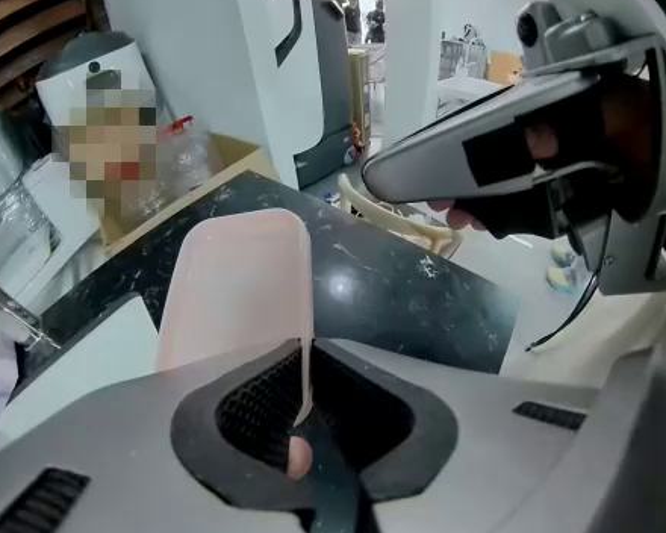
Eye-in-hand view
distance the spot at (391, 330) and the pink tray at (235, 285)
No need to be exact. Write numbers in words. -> six inches
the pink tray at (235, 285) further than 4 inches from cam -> yes
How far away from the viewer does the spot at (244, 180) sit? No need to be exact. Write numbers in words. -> sixteen inches
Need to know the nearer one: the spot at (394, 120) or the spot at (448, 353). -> the spot at (448, 353)
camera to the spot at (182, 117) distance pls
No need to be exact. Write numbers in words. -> thirty-six inches
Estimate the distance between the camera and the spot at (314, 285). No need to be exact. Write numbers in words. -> ten inches
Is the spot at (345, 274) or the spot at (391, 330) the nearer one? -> the spot at (391, 330)
